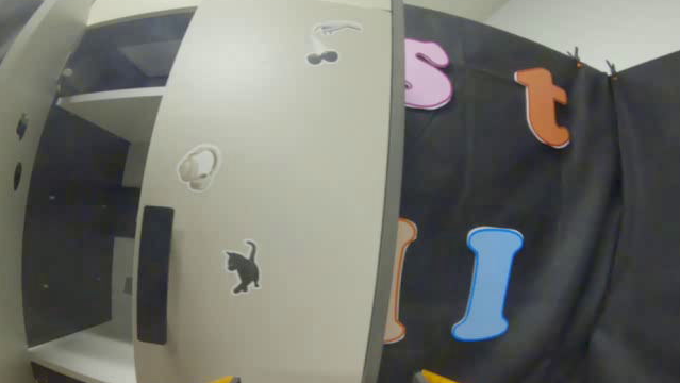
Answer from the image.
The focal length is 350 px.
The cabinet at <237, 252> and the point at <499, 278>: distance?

665 mm

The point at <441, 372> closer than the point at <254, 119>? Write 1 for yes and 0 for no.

0

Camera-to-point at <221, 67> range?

367 mm

